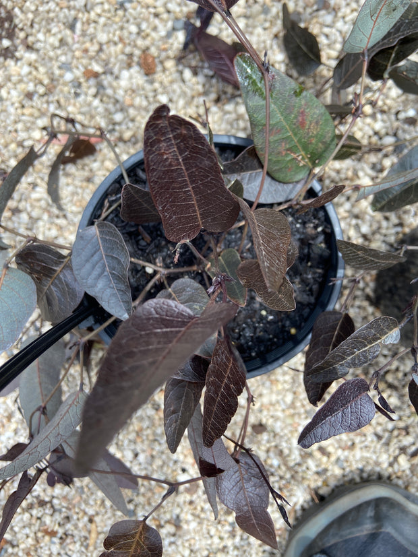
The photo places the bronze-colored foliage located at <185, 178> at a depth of 0.212 metres.
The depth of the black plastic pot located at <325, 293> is 0.362 metres.
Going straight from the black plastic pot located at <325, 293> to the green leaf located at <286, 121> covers 0.122 metres.
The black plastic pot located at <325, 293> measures 0.160 metres across.
